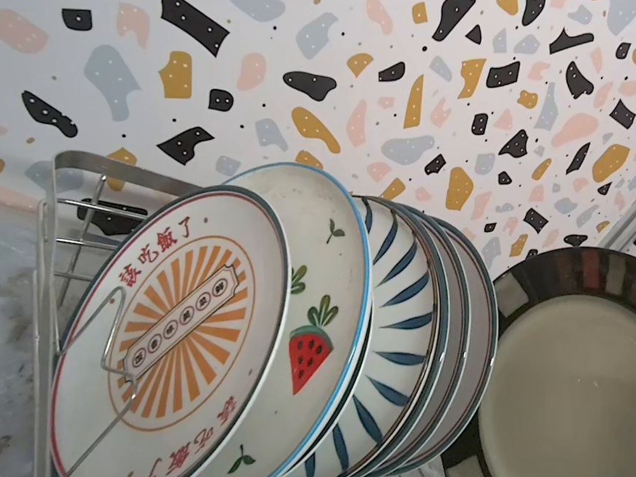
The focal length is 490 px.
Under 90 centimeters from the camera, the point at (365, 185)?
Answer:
yes
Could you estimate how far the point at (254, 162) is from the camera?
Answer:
53.6 centimeters
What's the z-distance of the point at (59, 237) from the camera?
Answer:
49.6 centimeters
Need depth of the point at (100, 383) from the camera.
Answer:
33.8 centimeters
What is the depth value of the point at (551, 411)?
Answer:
33.1 centimeters
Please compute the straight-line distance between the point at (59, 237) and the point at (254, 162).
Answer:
17.5 centimeters
